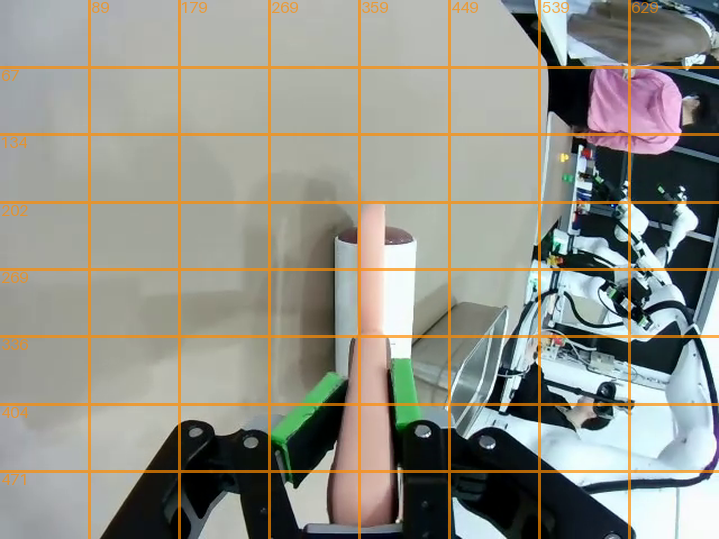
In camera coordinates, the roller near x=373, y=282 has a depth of 0.167 m.
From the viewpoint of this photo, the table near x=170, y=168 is 0.134 m away.
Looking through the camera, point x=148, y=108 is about 0.120 m away.
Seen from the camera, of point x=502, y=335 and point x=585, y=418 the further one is point x=585, y=418.
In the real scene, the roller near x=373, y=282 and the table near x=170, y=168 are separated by 0.091 m, point to point.
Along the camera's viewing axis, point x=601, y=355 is 3.983 m out.
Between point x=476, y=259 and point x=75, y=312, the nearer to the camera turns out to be point x=75, y=312.
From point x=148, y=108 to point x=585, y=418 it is 2.474 m.
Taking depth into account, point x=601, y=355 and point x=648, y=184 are 1.980 m apart.
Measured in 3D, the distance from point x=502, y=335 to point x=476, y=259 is 0.095 m.
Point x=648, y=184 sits 3.603 m from the camera.
